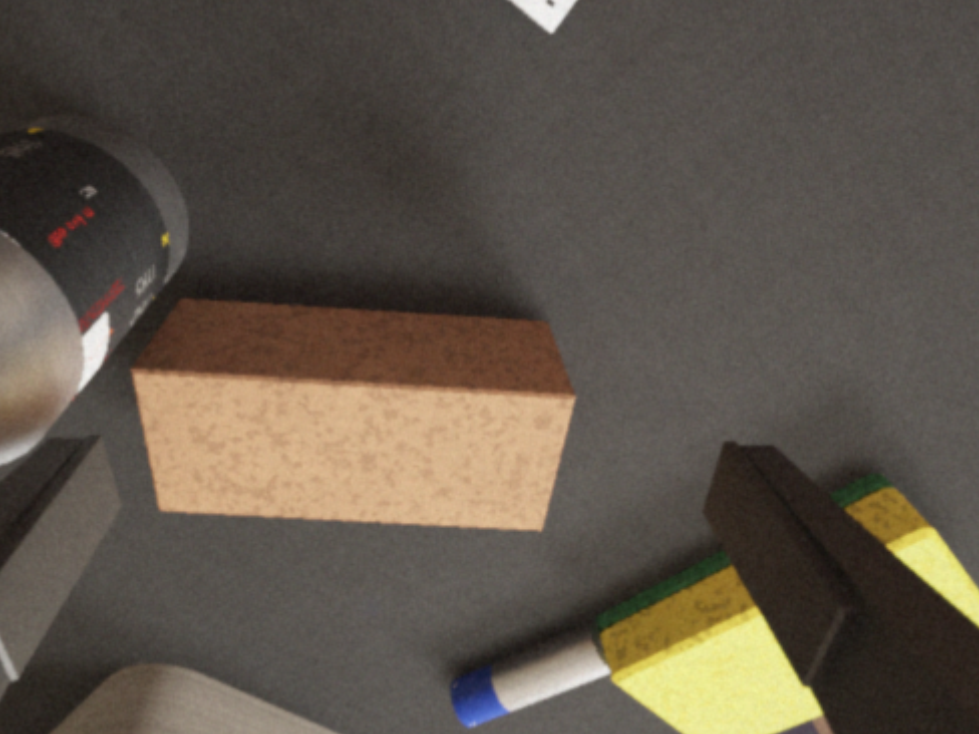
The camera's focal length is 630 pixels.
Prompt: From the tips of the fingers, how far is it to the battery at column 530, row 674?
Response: ~17.7 centimetres

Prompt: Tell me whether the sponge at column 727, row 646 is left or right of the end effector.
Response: Right

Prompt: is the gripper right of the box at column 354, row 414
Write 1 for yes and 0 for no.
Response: 1

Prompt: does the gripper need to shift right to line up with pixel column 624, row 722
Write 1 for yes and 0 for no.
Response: 1

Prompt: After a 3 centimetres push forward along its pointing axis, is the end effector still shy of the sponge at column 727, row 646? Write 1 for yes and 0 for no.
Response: 1

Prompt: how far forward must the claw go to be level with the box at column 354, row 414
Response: ~4.0 centimetres

